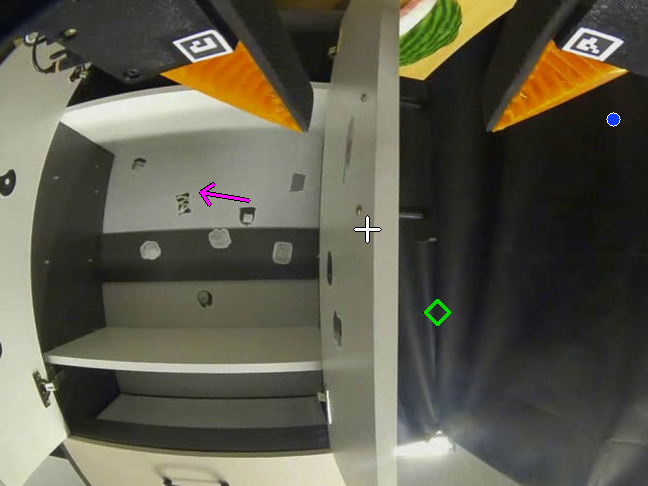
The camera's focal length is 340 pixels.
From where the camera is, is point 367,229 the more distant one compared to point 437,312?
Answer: No.
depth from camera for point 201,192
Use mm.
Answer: 651
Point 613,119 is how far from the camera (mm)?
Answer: 417
